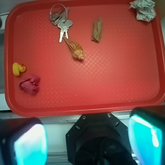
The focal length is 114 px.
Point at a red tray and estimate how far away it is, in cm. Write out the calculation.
Pixel: (122, 86)
Edges: (4, 60), (164, 50)
Apparent size = sqrt((164 - 4)**2 + (60 - 50)**2) = 160 px
Actual size ~ 40.0 cm
Depth = focal length * actual size / apparent size = 114 * 40.0 / 160 = 28.5 cm
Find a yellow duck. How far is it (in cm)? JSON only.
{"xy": [18, 68], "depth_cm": 26.8}
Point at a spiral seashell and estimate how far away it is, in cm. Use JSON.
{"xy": [76, 50], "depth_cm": 27.0}
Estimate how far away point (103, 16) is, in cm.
28.9
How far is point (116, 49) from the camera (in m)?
0.285
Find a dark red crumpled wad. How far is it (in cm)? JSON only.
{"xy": [29, 84], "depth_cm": 27.0}
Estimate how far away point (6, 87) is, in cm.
26.8
